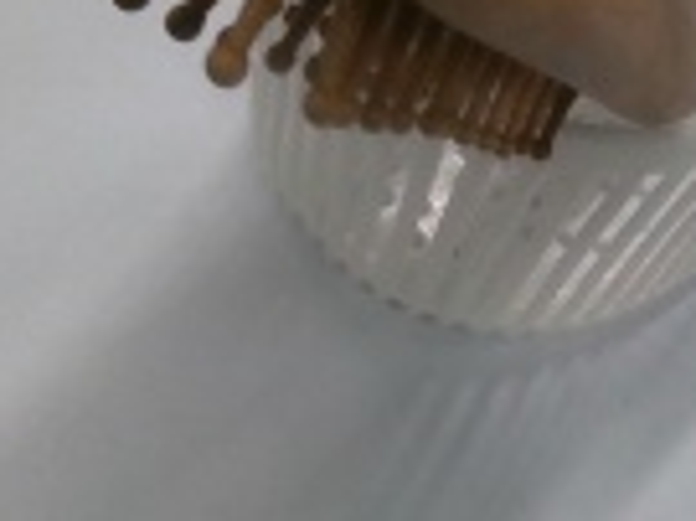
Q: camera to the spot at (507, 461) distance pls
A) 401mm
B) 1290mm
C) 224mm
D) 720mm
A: C) 224mm
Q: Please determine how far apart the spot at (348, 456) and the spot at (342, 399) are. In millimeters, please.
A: 11mm.
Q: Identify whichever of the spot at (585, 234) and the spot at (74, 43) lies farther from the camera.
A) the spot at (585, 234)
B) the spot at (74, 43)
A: B) the spot at (74, 43)
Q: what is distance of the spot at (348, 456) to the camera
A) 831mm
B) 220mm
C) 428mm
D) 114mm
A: B) 220mm
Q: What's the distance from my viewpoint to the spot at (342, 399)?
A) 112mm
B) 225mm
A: B) 225mm
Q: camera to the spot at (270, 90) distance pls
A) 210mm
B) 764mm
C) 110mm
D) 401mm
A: A) 210mm
